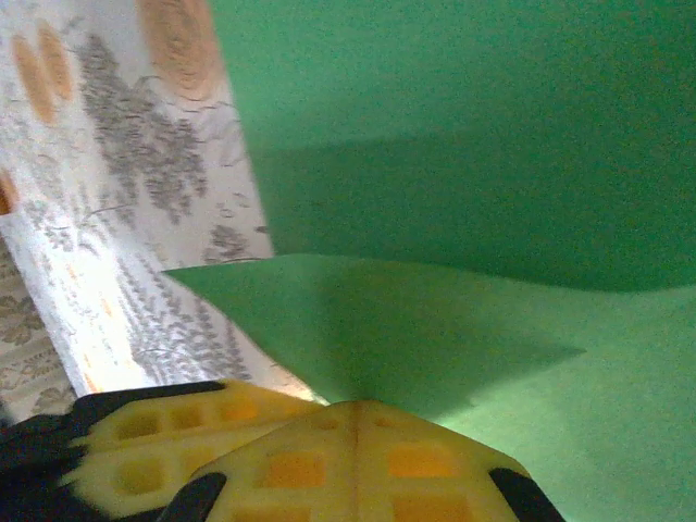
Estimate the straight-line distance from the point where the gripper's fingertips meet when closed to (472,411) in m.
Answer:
0.025

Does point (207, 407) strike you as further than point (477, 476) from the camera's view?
Yes

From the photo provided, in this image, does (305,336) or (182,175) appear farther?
(182,175)

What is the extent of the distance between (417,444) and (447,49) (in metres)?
0.063

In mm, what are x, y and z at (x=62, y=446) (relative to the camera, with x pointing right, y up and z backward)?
(-66, -42, -95)

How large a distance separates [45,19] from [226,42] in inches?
4.73

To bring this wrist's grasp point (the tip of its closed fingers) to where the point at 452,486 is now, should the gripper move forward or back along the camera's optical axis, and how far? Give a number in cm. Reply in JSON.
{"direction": "back", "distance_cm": 3.4}

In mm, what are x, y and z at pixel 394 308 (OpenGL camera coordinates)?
(9, -10, -87)

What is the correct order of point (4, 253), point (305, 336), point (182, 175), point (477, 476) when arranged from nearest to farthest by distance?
1. point (477, 476)
2. point (305, 336)
3. point (182, 175)
4. point (4, 253)

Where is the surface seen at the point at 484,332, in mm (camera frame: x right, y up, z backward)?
(24, -13, -76)

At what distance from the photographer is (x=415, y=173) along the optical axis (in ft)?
0.244

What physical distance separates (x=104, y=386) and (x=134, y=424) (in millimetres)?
329

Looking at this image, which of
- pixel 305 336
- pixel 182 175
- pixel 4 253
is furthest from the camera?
pixel 4 253

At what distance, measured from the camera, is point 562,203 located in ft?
0.196

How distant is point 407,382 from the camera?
91 mm

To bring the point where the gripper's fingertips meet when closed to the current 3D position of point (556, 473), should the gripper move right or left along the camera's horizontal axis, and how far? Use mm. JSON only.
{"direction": "right", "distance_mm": 37}

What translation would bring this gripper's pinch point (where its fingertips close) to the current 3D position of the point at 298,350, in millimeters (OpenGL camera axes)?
(-15, 12, -20)

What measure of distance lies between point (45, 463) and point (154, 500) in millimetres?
28

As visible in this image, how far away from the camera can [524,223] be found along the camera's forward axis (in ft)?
0.211

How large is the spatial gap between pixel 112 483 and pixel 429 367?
6.9cm

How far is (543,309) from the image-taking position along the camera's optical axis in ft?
0.220

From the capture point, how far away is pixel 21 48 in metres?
0.194

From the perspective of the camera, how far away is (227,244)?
0.424 ft

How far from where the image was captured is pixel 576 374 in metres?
0.067

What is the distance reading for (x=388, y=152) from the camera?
0.077 m
